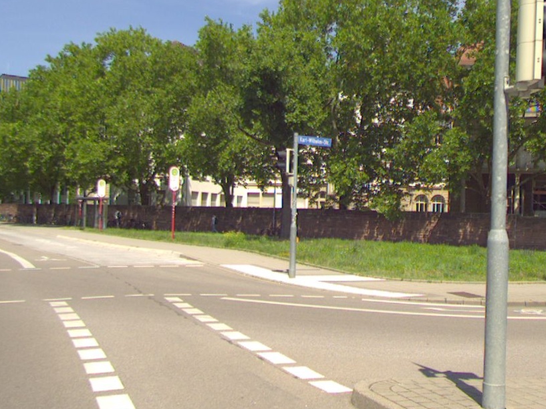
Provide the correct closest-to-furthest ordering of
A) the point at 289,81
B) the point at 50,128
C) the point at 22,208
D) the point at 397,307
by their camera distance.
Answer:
the point at 397,307
the point at 289,81
the point at 50,128
the point at 22,208

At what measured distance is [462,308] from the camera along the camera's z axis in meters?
12.6

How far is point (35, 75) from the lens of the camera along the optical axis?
7326 centimetres

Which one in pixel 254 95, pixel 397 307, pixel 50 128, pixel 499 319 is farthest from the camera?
pixel 50 128

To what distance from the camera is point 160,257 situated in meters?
21.6

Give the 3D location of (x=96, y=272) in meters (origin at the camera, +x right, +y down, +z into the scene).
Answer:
(-4.10, 1.54, 15.96)

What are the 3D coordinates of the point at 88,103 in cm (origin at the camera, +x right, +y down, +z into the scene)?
(-1566, -829, 5849)

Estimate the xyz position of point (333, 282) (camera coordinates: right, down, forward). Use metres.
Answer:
(1.45, 1.79, 15.64)

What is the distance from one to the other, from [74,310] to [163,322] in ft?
6.16

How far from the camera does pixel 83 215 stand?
55868 millimetres

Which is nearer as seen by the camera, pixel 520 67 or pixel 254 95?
pixel 520 67

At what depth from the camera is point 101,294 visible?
1208 centimetres

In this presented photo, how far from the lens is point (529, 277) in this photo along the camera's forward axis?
17590 mm

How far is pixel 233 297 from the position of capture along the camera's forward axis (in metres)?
12.2

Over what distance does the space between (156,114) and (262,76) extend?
30524 millimetres

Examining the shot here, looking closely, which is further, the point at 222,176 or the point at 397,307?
the point at 222,176

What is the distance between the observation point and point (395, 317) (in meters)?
10.7

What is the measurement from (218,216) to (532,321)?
152 feet

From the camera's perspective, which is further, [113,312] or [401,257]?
[401,257]

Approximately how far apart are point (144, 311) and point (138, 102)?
164 ft

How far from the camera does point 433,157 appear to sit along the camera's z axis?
1601 inches

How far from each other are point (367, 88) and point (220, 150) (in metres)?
12.4

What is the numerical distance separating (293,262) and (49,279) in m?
7.72
